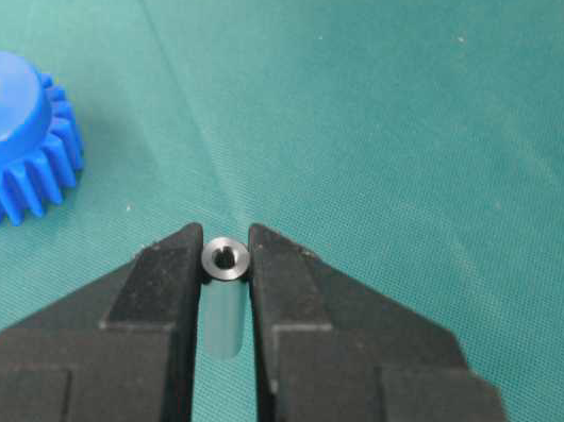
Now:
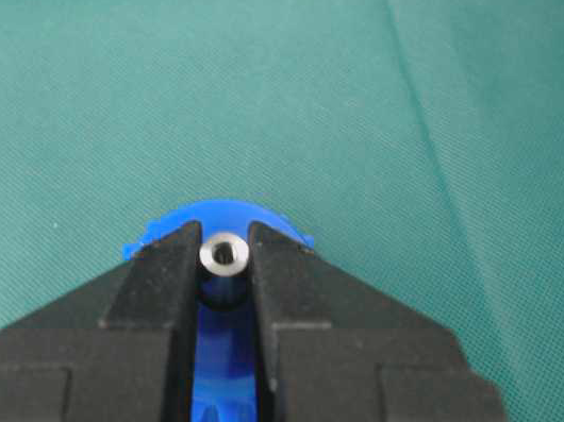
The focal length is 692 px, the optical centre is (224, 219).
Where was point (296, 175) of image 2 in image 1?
[57, 56]
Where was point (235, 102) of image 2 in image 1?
[12, 18]
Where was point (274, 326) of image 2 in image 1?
on the gripper
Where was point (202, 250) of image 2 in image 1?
moved
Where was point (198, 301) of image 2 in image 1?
moved
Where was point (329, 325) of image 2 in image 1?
on the gripper
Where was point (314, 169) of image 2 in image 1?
[70, 50]
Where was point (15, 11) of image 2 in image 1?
out of view
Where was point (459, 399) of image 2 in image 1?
on the gripper
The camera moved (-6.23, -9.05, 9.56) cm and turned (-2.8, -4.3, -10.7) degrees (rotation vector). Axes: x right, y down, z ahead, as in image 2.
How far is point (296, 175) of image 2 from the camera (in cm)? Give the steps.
Same point in image 1: (57, 56)
Lens distortion: small
With the camera's turn undone = (57, 56) rotated by (2.8, 4.3, 10.7) degrees = (145, -1)
Parallax in y = -1 − 175 = -176 px
Pixels from centre = -1 − 219 = -220 px
Depth = (focal length × move down − pixels from centre × move ahead) / parallax = (692 × (-9.05) − (-220) × 9.56) / (-176) = (-6262.6 − (-2103.2)) / (-176) = -4159.4 / (-176) = 23.6 cm
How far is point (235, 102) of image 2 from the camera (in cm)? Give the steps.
Same point in image 1: (12, 18)
Lens distortion: small
With the camera's turn undone = (12, 18) rotated by (2.8, 4.3, 10.7) degrees = (108, -46)
Parallax in y = -46 − 102 = -148 px
Pixels from centre = -46 − 219 = -265 px
Depth = (focal length × move down − pixels from centre × move ahead) / parallax = (692 × (-9.05) − (-265) × 9.56) / (-148) = (-6262.6 − (-2533.4)) / (-148) = -3729.2 / (-148) = 25.2 cm
